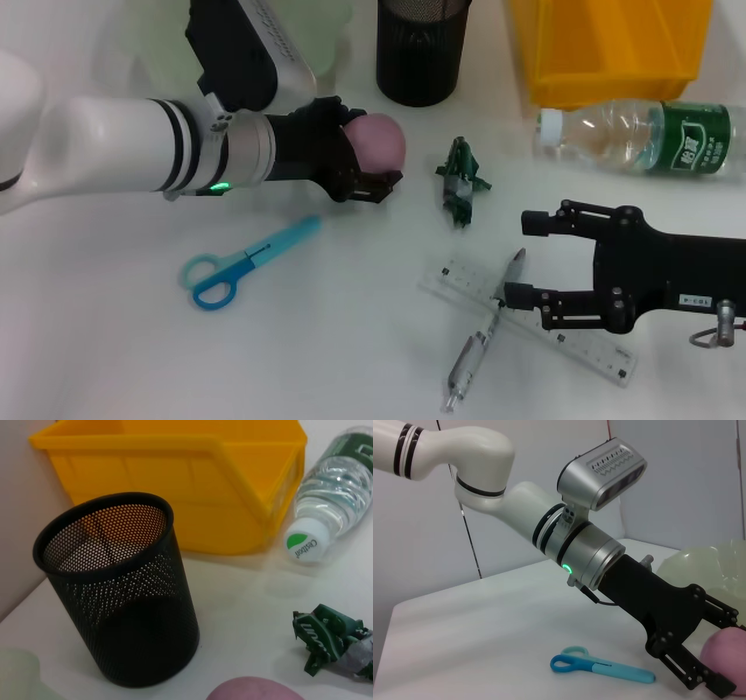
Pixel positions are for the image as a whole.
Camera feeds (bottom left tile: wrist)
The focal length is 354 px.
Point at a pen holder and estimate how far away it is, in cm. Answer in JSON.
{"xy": [123, 613], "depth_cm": 20.0}
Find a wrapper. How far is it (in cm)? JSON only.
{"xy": [332, 644], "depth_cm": 21.1}
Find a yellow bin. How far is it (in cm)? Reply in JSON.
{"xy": [175, 485], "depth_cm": 29.0}
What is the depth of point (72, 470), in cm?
33.3
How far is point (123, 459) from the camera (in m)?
0.294
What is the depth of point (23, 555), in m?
0.335
